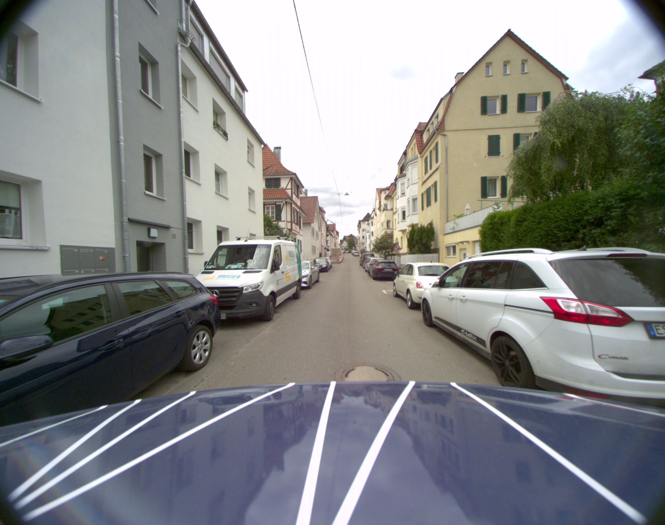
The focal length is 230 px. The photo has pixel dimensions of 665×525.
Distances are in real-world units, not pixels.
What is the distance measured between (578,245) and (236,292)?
9.65m

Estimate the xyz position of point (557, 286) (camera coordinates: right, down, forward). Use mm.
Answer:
(2239, 219, 2342)

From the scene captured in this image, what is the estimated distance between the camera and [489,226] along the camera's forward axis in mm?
10814

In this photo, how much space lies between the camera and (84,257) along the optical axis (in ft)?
16.6

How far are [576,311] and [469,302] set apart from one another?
1.48 m

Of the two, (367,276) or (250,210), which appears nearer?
(250,210)

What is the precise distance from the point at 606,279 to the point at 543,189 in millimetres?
7715

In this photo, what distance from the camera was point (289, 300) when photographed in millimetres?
9743

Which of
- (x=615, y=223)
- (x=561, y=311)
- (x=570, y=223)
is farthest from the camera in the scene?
(x=570, y=223)

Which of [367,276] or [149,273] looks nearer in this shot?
[149,273]

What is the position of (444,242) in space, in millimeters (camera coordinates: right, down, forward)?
(8889, -1841, 18717)

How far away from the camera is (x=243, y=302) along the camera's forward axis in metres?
5.31

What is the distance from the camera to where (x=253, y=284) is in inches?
222

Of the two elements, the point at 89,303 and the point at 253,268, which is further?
the point at 253,268

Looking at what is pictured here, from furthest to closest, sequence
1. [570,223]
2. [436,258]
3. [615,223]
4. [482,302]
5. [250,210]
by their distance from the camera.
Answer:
[436,258] → [250,210] → [570,223] → [615,223] → [482,302]

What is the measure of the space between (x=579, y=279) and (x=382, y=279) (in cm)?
1513

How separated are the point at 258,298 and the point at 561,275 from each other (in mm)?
5208

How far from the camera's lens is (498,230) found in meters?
10.4

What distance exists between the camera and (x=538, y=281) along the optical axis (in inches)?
99.1

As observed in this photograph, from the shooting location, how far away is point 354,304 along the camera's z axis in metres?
8.50

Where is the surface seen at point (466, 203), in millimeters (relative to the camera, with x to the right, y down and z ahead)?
(10496, -4883, 18541)

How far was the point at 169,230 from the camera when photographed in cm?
750

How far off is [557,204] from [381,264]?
9281 millimetres
